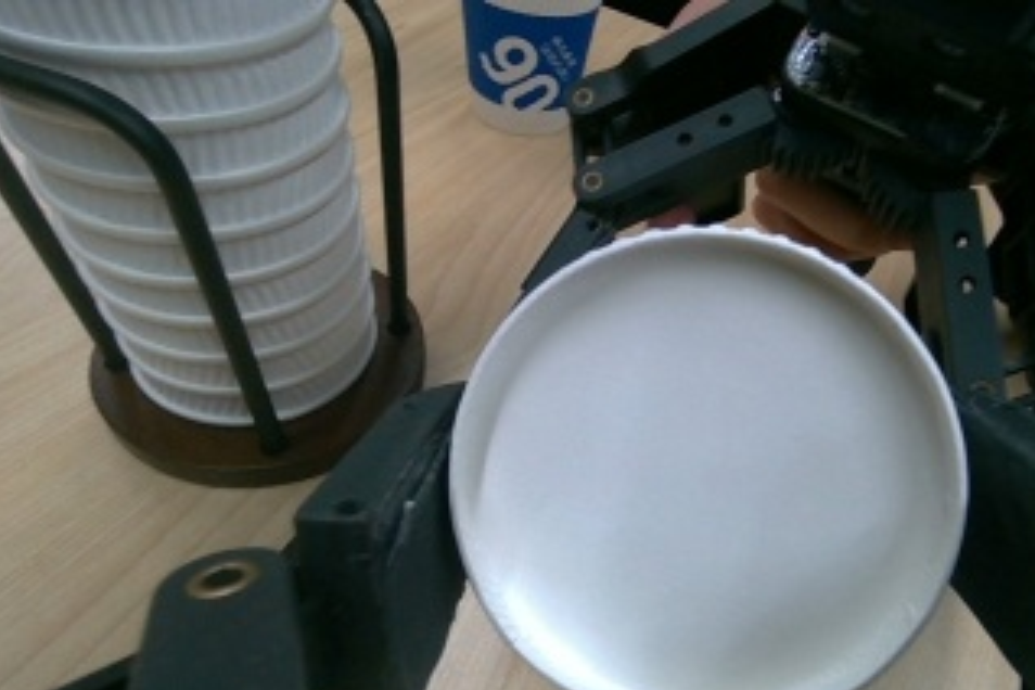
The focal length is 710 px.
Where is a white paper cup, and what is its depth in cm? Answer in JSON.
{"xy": [707, 463], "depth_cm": 8.1}
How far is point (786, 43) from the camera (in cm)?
16.8
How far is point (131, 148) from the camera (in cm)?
14.9
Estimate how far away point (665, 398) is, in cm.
8.1
